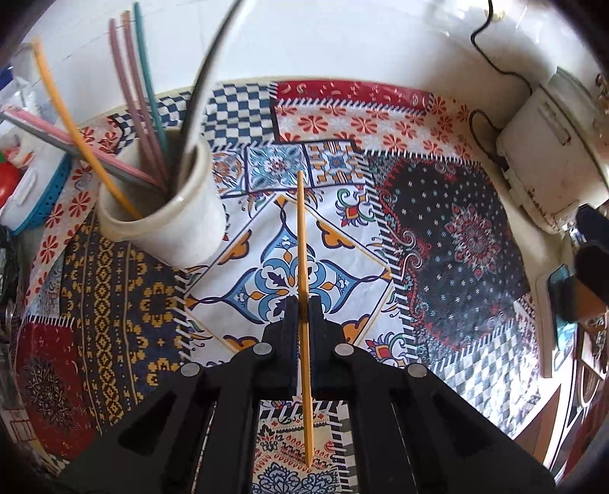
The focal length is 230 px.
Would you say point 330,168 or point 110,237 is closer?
point 110,237

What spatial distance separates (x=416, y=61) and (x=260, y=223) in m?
0.317

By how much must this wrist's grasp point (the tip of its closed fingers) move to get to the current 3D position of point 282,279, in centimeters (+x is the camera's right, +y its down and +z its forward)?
(-1.9, -0.4, 7.0)

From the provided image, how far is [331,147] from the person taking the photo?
0.262 meters

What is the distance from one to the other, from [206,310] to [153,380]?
0.089 meters

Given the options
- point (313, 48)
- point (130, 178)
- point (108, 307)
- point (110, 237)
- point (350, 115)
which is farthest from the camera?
point (350, 115)

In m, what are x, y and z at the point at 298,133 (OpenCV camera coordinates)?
(-0.007, -0.139, 0.268)

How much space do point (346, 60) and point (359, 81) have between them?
0.115 ft

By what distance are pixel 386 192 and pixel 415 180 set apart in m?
0.054

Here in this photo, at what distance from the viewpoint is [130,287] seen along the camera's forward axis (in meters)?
0.178

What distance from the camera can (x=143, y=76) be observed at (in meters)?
0.105

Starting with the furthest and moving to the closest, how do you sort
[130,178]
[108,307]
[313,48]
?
[313,48] → [108,307] → [130,178]

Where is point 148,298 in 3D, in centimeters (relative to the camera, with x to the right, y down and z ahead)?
(-14.5, 5.0, 17.8)

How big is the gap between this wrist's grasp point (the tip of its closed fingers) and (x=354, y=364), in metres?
0.063

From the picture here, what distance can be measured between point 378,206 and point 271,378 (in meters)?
0.213

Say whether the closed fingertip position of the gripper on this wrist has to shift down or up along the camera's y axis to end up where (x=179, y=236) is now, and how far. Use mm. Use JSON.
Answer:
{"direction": "up", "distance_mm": 40}

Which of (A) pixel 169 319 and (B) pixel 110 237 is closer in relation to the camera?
(B) pixel 110 237

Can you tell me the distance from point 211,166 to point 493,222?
359 millimetres

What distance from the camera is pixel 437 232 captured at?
23.9 cm

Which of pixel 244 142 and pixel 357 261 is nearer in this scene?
pixel 357 261

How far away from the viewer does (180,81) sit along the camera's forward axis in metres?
0.221

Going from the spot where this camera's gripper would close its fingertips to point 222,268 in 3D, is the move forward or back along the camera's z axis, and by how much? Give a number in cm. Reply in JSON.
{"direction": "forward", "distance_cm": 6.6}

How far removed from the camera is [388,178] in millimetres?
259

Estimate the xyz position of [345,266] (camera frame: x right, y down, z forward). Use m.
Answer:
(0.037, 0.020, 0.212)

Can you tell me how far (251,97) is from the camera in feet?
0.866

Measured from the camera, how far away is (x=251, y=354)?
2.98 inches

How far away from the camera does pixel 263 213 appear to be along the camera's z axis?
223 millimetres
